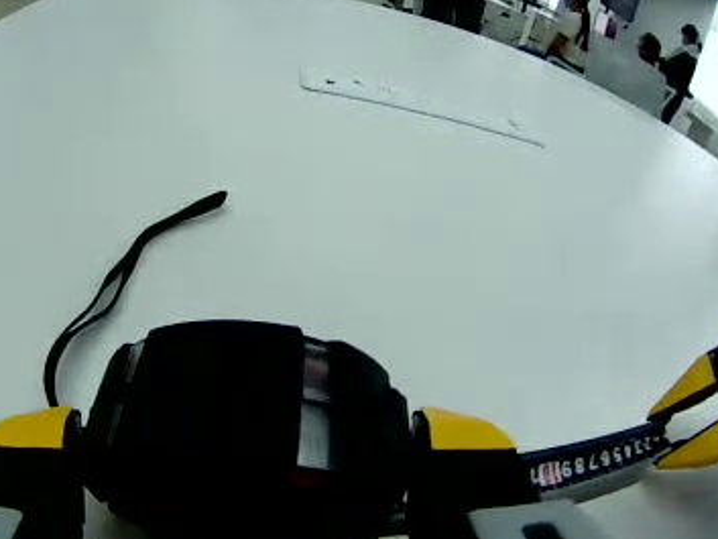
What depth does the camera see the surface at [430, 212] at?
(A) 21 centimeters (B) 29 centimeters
B
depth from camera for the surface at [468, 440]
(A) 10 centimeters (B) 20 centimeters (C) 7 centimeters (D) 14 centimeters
A
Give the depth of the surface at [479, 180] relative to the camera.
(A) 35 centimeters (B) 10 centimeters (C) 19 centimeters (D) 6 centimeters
A
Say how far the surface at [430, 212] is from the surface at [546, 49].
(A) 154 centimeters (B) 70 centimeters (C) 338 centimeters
C
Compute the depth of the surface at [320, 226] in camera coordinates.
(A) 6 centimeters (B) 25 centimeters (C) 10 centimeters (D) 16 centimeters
B
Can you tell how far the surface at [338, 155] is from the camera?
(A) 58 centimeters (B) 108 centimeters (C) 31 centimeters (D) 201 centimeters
C
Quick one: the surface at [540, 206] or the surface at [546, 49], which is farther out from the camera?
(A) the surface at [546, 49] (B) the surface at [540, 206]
A
